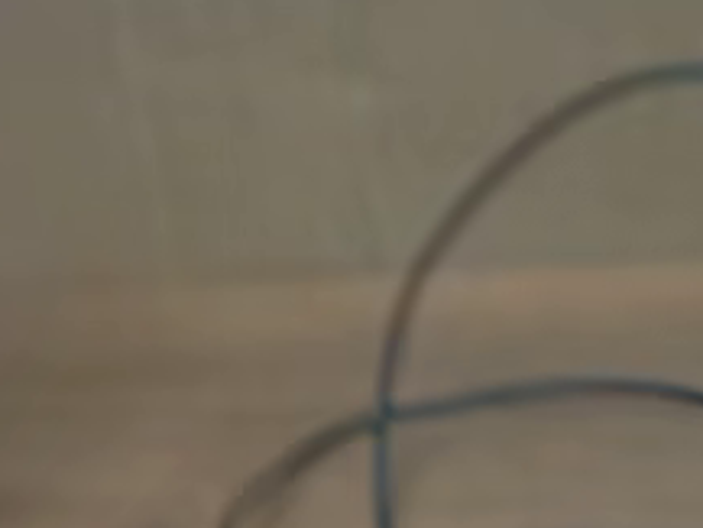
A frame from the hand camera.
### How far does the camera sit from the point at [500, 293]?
0.608 metres

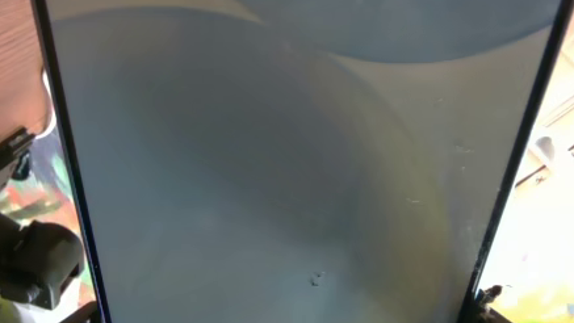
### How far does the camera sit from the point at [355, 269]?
0.078 metres

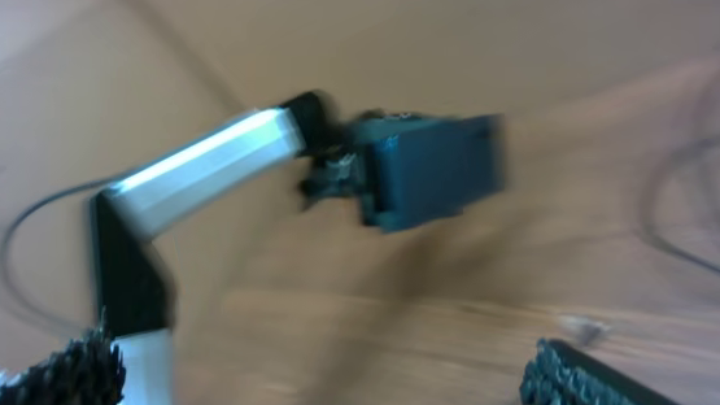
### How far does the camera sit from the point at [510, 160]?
0.668 metres

